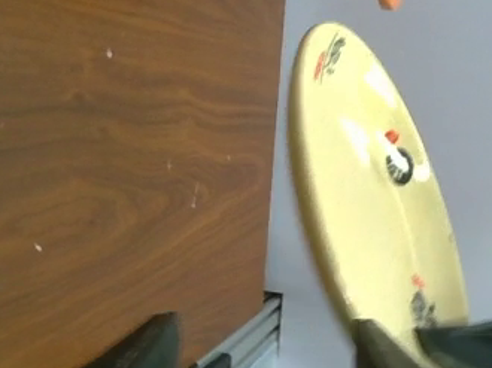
From the wrist camera, does the cream plate at 380,237 show up left or right of the gripper?
right
Would a 4.2 centimetres advance of the TCP along its approach vector fall short of the cream plate at 380,237? (Y/N)
Y
